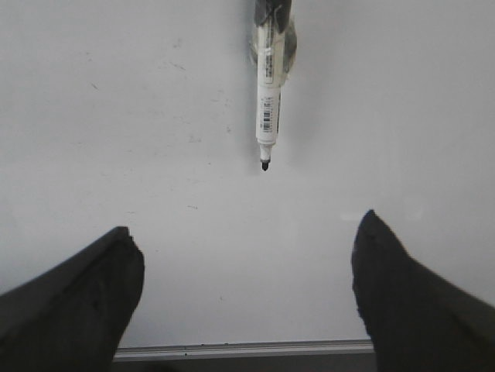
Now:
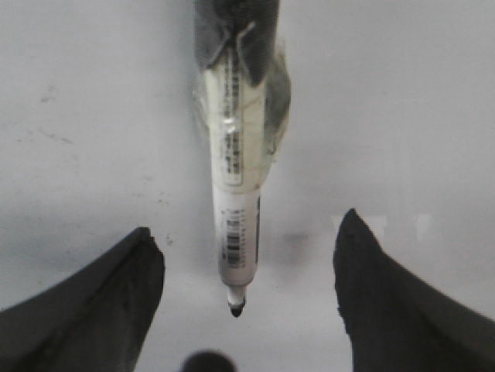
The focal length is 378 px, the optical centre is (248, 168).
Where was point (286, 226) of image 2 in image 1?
[293, 122]
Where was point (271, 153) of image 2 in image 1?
[286, 71]
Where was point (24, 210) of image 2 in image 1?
[155, 107]
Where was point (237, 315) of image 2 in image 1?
[265, 169]
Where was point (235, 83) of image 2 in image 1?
[272, 31]
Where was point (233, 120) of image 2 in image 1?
[270, 49]
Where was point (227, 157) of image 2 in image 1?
[266, 68]
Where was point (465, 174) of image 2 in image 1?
[389, 92]
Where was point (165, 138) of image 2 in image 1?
[231, 67]
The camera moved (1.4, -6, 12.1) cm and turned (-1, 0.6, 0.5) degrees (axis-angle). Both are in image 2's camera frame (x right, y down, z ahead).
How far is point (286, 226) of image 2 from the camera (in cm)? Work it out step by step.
Match in image 1: (293, 122)
Lens distortion: small
Corrected for the turn = (293, 122) rotated by (1, -0.6, -0.5) degrees = (289, 115)
Parallax in y = 115 - 226 = -111 px
Pixels from centre = 115 - 168 = -53 px
Depth = (focal length × move down - pixels from centre × move ahead) / parallax = (378 × (-6) - (-53) × 12.1) / (-111) = (-2268 - (-641.3)) / (-111) = -1626.7 / (-111) = 14.7 cm
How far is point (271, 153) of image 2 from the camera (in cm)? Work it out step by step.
Match in image 1: (286, 71)
Lens distortion: small
Corrected for the turn = (286, 71) rotated by (1, -0.6, -0.5) degrees = (281, 64)
Parallax in y = 64 - 153 = -89 px
Pixels from centre = 64 - 168 = -104 px
Depth = (focal length × move down - pixels from centre × move ahead) / parallax = (378 × (-6) - (-104) × 12.1) / (-89) = (-2268 - (-1258.4)) / (-89) = -1009.6 / (-89) = 11.3 cm
